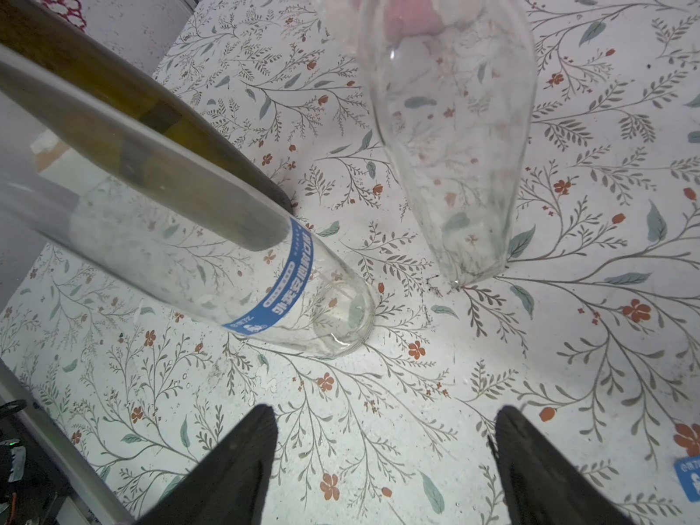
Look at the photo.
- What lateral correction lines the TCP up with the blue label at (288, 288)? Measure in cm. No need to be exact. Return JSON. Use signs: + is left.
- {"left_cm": 5}
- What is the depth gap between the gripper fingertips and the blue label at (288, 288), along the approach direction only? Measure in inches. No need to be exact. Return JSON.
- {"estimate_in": 3}
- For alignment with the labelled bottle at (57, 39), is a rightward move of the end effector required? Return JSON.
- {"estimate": false}
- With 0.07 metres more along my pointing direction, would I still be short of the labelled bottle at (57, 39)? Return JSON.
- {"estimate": true}
